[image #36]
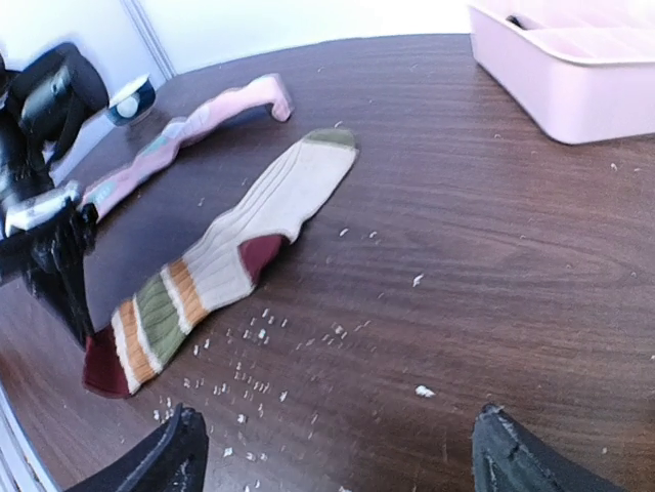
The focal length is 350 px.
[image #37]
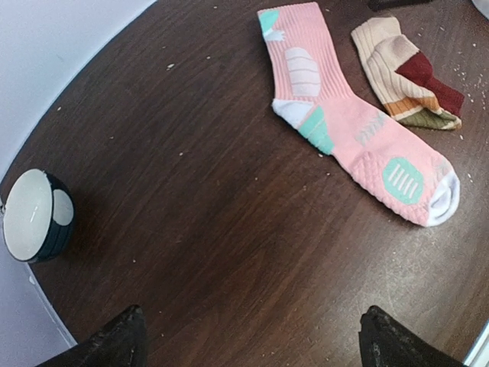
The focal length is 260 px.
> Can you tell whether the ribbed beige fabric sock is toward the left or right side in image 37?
Right
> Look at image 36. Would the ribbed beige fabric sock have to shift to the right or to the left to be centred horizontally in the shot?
Right
